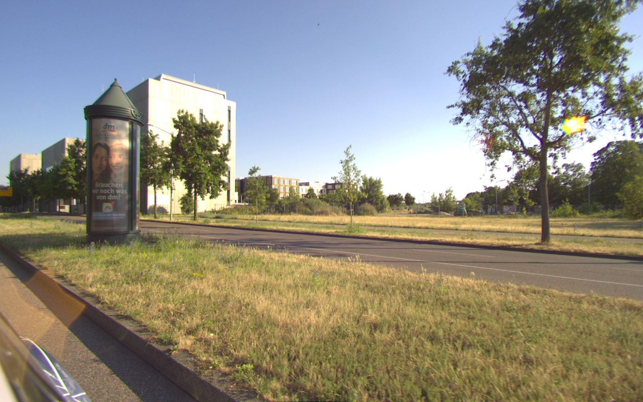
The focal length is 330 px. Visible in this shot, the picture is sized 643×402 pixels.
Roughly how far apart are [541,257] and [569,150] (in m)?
6.27

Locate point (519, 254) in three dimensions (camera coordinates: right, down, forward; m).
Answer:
(7.30, 1.91, 12.03)

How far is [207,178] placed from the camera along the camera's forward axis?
3012 centimetres

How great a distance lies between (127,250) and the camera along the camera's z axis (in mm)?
8951

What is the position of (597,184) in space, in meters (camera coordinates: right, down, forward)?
(57.82, -3.10, 68.79)

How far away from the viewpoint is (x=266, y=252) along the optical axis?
37.7ft

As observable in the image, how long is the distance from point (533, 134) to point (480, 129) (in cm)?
348

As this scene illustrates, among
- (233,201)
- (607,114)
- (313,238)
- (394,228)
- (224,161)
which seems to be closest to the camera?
(607,114)

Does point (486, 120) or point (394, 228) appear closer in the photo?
point (486, 120)

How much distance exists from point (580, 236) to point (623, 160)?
69522 millimetres

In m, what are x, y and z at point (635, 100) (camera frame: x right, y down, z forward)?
(10.46, -3.17, 10.96)

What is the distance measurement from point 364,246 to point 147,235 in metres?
9.30

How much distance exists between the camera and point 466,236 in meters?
18.3

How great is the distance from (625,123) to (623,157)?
241 ft

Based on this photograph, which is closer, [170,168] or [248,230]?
[248,230]

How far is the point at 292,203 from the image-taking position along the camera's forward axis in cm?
6634

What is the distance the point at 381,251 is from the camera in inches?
485

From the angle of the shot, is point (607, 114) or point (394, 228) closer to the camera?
point (607, 114)

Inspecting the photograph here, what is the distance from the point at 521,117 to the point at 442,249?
262 inches

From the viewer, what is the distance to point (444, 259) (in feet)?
33.3

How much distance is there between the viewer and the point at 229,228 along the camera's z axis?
88.0 feet

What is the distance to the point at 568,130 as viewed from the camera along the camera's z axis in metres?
13.6

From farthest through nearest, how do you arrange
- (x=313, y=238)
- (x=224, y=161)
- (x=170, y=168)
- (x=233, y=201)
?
1. (x=233, y=201)
2. (x=224, y=161)
3. (x=170, y=168)
4. (x=313, y=238)
